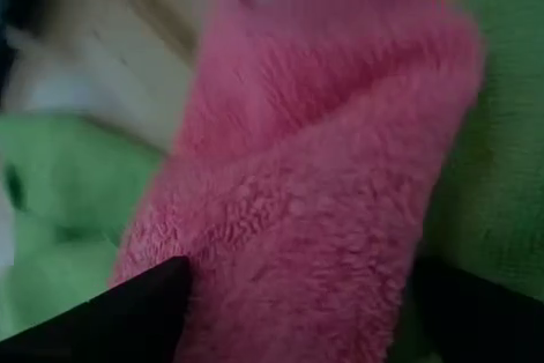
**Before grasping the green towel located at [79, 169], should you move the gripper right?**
no

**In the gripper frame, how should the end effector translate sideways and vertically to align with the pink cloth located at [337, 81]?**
7mm to the right, then 54mm up

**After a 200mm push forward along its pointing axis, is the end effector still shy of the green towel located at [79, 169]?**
no

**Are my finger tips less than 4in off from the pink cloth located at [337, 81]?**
yes

